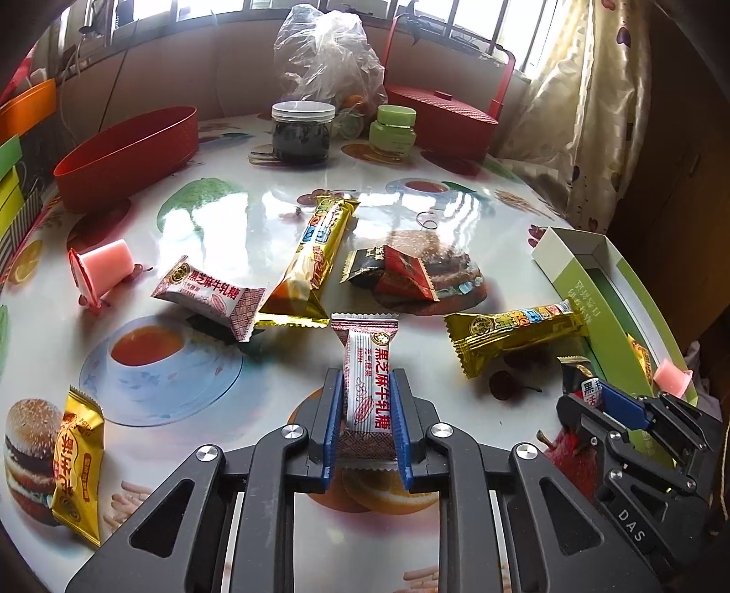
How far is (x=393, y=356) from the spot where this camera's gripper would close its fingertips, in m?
0.03

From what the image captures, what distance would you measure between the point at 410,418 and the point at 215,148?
374 mm

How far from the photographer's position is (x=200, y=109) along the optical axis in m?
0.36

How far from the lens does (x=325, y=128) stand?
264 millimetres

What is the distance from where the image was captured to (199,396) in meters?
0.12

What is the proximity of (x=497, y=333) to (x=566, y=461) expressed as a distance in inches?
3.89

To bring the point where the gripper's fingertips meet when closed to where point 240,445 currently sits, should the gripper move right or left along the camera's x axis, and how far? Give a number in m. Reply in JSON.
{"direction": "left", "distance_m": 0.054}

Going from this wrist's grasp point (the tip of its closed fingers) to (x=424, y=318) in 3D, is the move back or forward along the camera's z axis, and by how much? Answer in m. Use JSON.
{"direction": "forward", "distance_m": 0.037}

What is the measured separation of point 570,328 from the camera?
0.16 metres

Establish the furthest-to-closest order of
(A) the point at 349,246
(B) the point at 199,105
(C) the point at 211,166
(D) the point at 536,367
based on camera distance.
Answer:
(B) the point at 199,105 → (C) the point at 211,166 → (A) the point at 349,246 → (D) the point at 536,367

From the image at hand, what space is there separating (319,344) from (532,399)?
0.13 m

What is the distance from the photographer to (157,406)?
0.11 m

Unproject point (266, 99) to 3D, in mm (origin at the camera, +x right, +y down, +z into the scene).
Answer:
(-177, -383, 392)

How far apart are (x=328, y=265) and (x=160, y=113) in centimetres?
40.8

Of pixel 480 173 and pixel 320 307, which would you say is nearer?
pixel 320 307

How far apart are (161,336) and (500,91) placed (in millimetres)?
610

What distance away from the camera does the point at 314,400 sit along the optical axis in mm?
100

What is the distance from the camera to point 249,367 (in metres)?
0.13

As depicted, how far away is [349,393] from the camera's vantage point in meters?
0.11

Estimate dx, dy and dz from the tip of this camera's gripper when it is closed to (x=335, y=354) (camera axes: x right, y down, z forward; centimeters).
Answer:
(-1.4, -1.0, 1.3)

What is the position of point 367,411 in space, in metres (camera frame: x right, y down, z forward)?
(0.002, 0.042, 0.108)

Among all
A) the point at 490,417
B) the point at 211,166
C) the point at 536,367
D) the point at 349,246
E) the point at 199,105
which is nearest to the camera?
the point at 490,417

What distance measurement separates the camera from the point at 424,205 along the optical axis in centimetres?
25.3

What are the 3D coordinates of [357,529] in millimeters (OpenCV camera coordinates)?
(-2, 96, 92)

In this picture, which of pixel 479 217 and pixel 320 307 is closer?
pixel 320 307

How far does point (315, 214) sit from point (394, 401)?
13.4 centimetres

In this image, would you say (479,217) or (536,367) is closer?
(536,367)
